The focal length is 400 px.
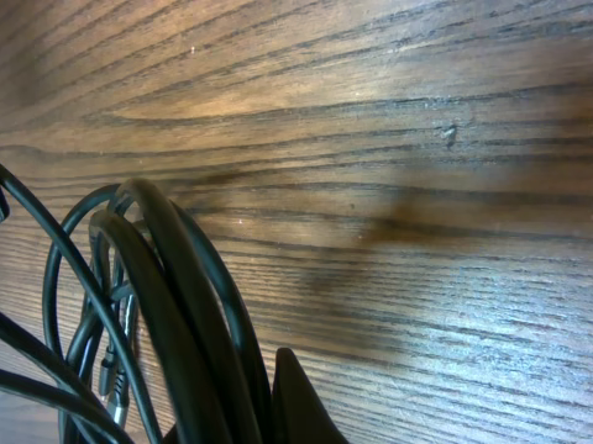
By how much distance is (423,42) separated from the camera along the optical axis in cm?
9.5

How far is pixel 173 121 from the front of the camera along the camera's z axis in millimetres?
135

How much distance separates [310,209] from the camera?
12.3cm

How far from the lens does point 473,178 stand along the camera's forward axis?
0.10 meters

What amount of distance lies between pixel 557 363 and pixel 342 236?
63mm

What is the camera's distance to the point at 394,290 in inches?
4.68

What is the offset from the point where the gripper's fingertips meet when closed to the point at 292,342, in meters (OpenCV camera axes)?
(0.005, 0.008, 0.048)

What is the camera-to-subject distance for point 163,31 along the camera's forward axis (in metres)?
0.12

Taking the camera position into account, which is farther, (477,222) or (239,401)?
(477,222)

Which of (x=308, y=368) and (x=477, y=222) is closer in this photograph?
(x=477, y=222)

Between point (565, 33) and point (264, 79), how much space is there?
71mm

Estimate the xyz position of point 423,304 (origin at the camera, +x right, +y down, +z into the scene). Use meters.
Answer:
(0.036, 0.023, 0.116)

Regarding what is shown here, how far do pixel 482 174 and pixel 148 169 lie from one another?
0.11m

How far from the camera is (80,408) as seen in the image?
0.11 metres

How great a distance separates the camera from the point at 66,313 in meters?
0.21

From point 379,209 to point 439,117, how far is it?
0.03m

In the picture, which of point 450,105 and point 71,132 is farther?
point 71,132

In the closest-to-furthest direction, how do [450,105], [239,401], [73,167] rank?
1. [239,401]
2. [450,105]
3. [73,167]

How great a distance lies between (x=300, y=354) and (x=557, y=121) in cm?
10.3

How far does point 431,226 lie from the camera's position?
108mm

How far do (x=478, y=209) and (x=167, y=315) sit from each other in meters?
0.08

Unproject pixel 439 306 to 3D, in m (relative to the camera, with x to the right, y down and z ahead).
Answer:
(0.040, 0.024, 0.115)

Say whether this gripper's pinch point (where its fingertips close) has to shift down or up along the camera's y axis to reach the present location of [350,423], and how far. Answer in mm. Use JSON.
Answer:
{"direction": "down", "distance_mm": 37}

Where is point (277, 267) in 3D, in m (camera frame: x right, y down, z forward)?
(-0.007, 0.015, 0.135)

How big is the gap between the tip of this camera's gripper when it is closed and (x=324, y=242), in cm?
4.3

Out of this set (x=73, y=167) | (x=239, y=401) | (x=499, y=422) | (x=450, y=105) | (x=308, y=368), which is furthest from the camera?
(x=73, y=167)

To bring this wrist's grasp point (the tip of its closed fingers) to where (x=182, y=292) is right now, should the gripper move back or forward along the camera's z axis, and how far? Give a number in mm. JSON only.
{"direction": "back", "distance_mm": 28}
